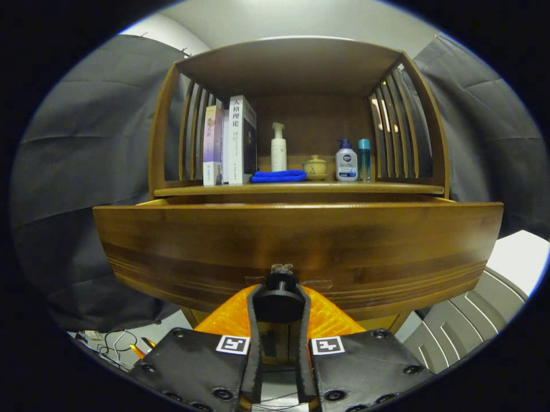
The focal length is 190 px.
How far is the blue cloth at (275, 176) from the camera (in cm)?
47.5
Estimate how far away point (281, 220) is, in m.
0.146
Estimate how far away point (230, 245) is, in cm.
15.6
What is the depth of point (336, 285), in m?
0.159
